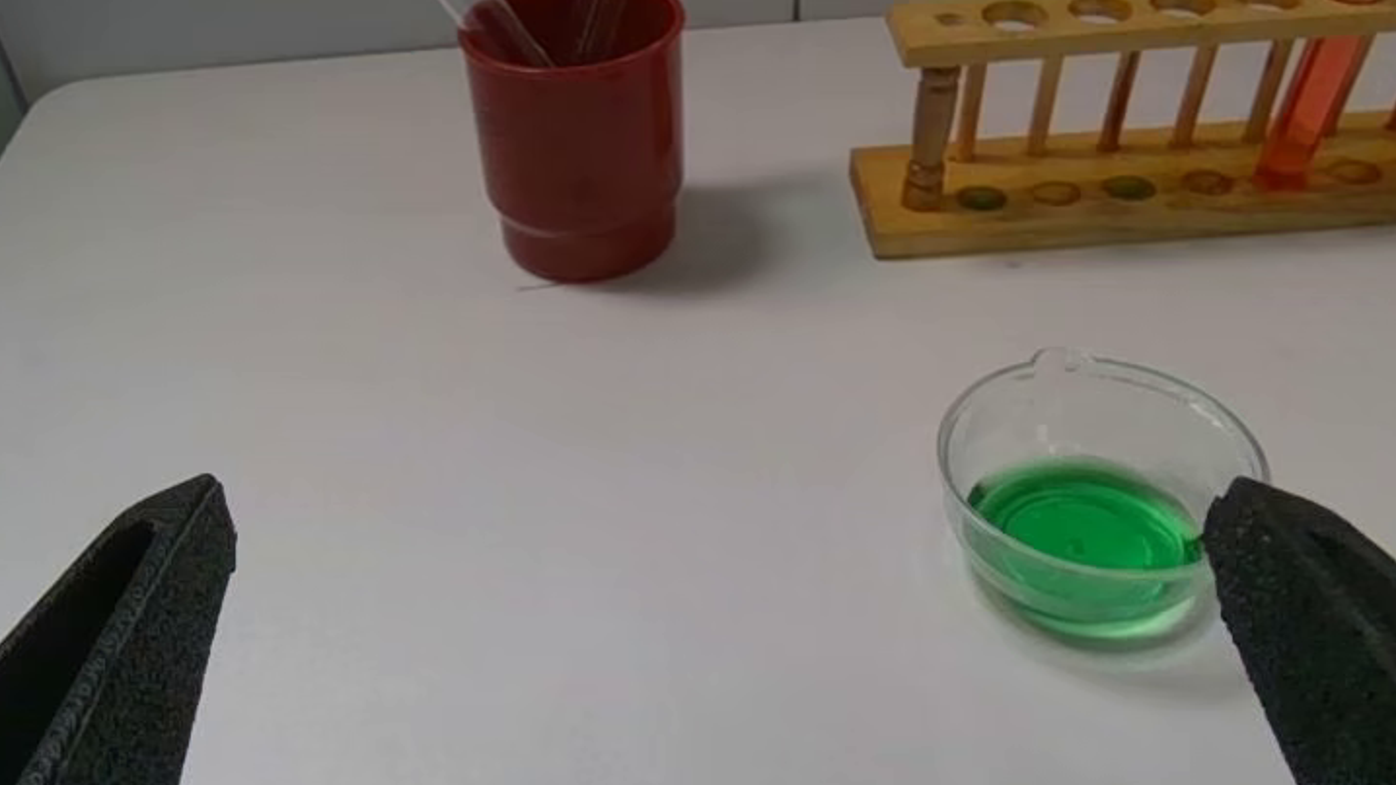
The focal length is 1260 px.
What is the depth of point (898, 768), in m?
0.333
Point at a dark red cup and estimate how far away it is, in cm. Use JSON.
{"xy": [581, 123], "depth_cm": 43.9}
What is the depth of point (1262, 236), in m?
0.487
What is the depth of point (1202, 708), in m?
0.339
